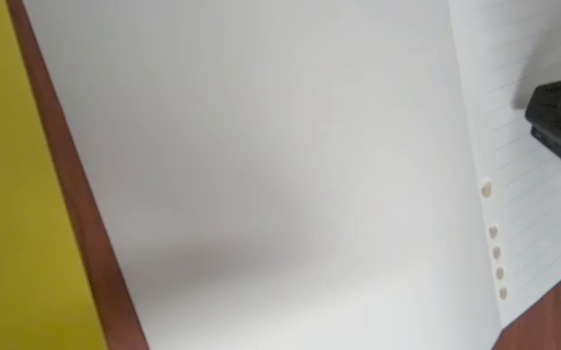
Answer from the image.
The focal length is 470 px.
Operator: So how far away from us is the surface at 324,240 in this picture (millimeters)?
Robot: Maybe 157 millimeters.
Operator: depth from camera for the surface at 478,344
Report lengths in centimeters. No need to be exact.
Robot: The depth is 20 centimeters.
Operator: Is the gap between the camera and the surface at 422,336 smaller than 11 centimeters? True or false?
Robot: False.
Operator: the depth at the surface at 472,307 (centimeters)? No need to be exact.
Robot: It's roughly 20 centimeters from the lens.
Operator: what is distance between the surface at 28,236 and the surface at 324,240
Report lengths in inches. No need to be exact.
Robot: Straight line: 3 inches.
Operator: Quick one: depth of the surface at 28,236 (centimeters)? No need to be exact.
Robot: I'd say 11 centimeters.
